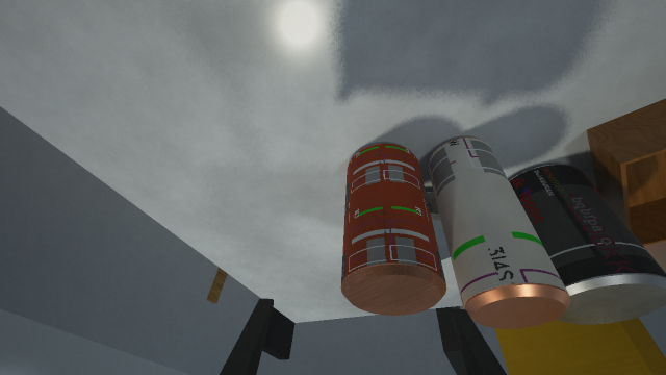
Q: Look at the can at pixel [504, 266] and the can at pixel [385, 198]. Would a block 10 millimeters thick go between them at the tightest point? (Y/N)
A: N
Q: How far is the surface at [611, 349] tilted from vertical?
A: 0°
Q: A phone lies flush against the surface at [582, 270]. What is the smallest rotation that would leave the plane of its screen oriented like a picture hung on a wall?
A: 0°
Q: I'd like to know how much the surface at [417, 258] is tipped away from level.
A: 90°
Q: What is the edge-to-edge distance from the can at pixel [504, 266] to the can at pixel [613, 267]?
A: 26 millimeters
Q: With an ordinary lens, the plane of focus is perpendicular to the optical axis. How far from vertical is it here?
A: 45°
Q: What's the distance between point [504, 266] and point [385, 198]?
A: 78 millimeters
